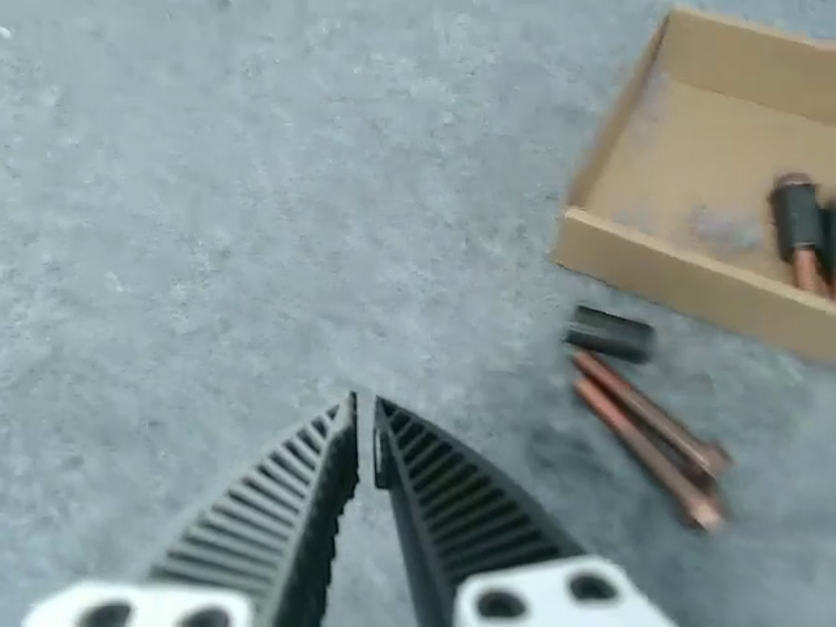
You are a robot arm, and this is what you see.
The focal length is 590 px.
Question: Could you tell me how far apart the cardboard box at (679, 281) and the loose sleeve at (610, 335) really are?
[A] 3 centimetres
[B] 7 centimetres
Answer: [A] 3 centimetres

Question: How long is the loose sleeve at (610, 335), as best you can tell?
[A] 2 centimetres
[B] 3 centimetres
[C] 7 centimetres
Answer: [B] 3 centimetres

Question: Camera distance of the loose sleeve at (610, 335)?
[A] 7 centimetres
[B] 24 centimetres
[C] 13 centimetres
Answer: [B] 24 centimetres

